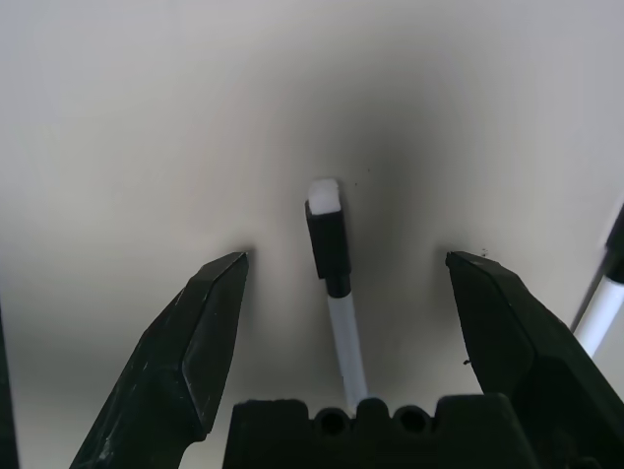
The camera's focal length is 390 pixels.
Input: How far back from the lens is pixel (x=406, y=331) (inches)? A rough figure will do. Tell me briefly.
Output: In this image, the depth of pixel (x=406, y=331) is roughly 6 inches.
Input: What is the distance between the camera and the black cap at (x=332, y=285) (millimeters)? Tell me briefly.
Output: Relative to the camera, the black cap at (x=332, y=285) sits at a depth of 139 millimeters.
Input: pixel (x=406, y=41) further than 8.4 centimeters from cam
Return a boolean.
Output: true
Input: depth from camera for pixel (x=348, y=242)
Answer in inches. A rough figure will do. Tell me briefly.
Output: Pixel (x=348, y=242) appears at a camera distance of 5 inches.
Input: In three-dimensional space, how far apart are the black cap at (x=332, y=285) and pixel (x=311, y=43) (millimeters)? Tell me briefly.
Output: Taking depth into account, the black cap at (x=332, y=285) and pixel (x=311, y=43) are 78 millimeters apart.
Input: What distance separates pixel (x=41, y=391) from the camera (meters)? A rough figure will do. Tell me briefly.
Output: Pixel (x=41, y=391) is at a depth of 0.17 meters.
